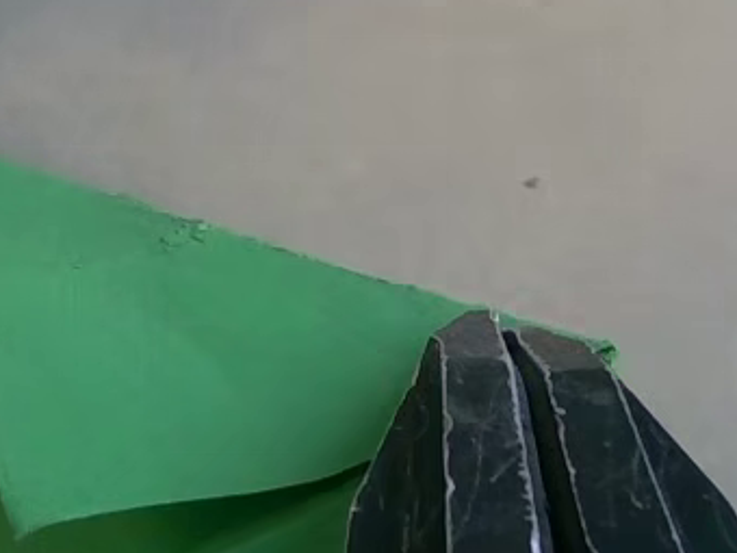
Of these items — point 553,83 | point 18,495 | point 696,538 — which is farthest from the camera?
point 553,83

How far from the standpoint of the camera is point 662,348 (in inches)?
4.04

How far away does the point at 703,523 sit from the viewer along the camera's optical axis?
6.3 cm

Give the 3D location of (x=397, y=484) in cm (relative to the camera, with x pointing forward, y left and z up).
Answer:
(6.9, -0.2, -1.7)

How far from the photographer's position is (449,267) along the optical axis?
11.1cm

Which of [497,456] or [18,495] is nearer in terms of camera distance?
[497,456]

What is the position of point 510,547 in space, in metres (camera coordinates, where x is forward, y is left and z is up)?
(0.060, -0.010, -0.019)

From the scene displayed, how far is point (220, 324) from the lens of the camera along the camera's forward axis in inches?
4.32

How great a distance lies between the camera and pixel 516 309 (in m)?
0.11

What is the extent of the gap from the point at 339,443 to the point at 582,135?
0.185 ft

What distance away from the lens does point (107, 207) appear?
0.395 feet

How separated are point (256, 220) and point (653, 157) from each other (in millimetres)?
56

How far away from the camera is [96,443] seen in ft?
0.32

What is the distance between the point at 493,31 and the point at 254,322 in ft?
0.20

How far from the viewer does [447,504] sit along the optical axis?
0.06m

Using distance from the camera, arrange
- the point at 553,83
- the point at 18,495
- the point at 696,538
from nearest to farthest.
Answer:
the point at 696,538, the point at 18,495, the point at 553,83

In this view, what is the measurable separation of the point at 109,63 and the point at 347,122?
0.04 m

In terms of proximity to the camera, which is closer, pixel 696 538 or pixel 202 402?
pixel 696 538

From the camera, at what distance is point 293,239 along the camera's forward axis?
115 millimetres

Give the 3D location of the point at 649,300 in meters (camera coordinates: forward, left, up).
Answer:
(0.106, -0.036, -0.003)

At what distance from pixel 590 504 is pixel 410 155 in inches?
2.68

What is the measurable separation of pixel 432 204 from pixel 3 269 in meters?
0.06

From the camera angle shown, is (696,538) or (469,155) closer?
(696,538)
